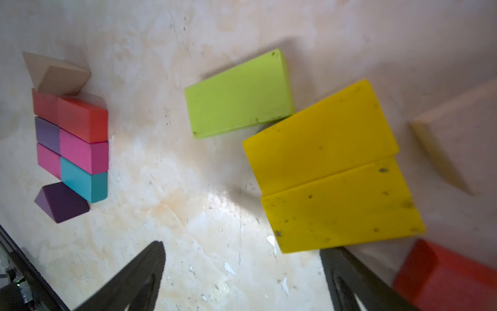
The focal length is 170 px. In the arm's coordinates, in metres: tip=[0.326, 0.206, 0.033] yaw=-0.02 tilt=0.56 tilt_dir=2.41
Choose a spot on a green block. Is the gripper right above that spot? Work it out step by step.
Green block: at (244, 97)
Where the gripper would land: (257, 229)
Error right in the picture ≈ -0.003 m
Error up in the picture ≈ 0.076 m
Picture right, in the arm's axes = (cos(yaw), sin(yaw)) = (cos(-0.02), sin(-0.02)) = (1.000, -0.020)
Picture up, in the arm's axes = (-sin(yaw), cos(yaw)) = (0.020, 1.000)
Move = error right · picture right + error up · picture up = -0.003 · (1.000, -0.020) + 0.076 · (0.020, 1.000) = (-0.001, 0.076) m
Target = tip + move = (0.326, 0.206) + (-0.001, 0.076) = (0.325, 0.282) m
Distance to move = √((-0.001)² + 0.076²) = 0.076 m
Lined up (within 0.02 m)? 0.076 ≥ 0.02, so no
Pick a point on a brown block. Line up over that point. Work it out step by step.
Brown block: at (59, 79)
Where the gripper would land: (257, 229)
Error right in the picture ≈ -0.186 m
Error up in the picture ≈ 0.101 m
Picture right, in the arm's axes = (cos(yaw), sin(yaw)) = (cos(-0.02), sin(-0.02)) = (1.000, -0.020)
Picture up, in the arm's axes = (-sin(yaw), cos(yaw)) = (0.020, 1.000)
Move = error right · picture right + error up · picture up = -0.186 · (1.000, -0.020) + 0.101 · (0.020, 1.000) = (-0.184, 0.105) m
Target = tip + move = (0.326, 0.206) + (-0.184, 0.105) = (0.142, 0.311) m
Distance to move = √((-0.184)² + 0.105²) = 0.212 m
Lined up before moving (within 0.02 m)? 0.212 ≥ 0.02, so no
